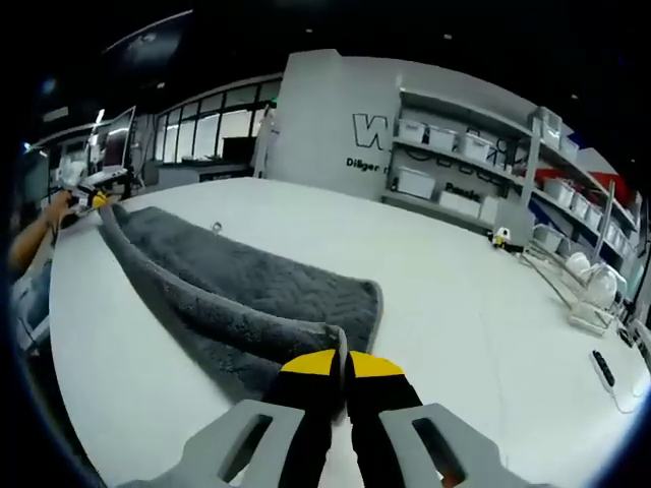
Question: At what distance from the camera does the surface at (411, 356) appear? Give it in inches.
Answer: 8.0

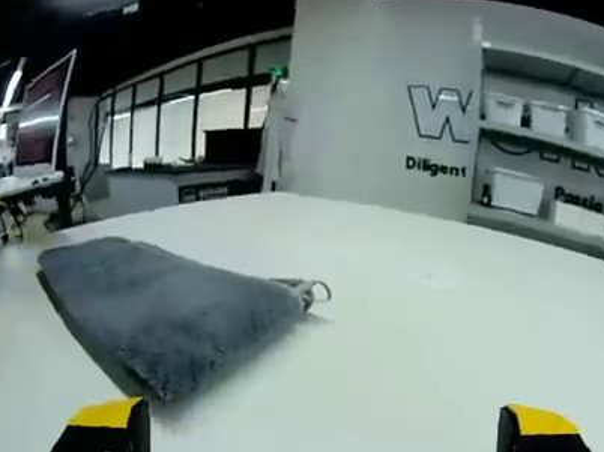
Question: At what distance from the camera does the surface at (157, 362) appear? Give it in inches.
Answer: 6.4

